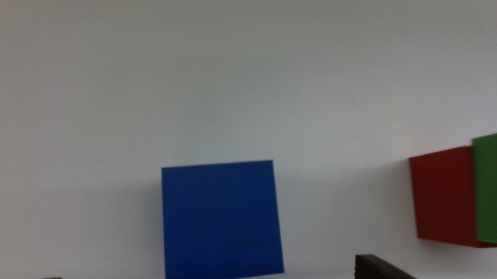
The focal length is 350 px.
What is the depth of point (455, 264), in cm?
20.3
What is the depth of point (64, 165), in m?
0.206
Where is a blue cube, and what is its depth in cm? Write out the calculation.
Location: (220, 218)
Endpoints: (163, 225), (278, 217)
Size in pixels = √((278 − 163)² + (225 − 217)²) = 115 px
Real size ≈ 4.8 cm
Depth = focal length × real size ÷ size in pixels = 350 × 4.8 ÷ 115 = 14.6 cm
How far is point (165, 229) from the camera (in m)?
0.147
